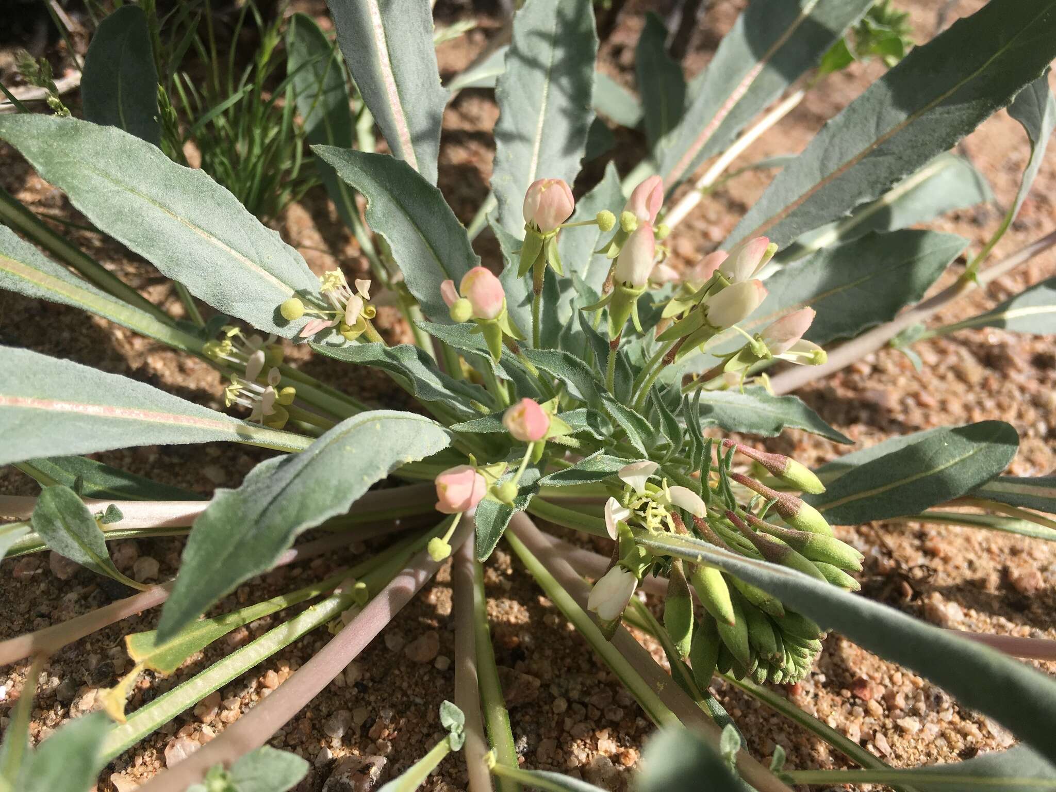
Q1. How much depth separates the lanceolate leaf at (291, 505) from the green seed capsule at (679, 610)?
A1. 2.5 centimetres.

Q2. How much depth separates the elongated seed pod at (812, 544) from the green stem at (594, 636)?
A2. 2.9 centimetres.

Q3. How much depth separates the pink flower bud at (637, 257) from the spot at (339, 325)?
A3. 3.0 centimetres.

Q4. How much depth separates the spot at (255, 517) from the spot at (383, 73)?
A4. 6.2 centimetres.

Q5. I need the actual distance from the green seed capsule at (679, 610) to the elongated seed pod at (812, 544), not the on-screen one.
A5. Straight line: 2.2 centimetres.

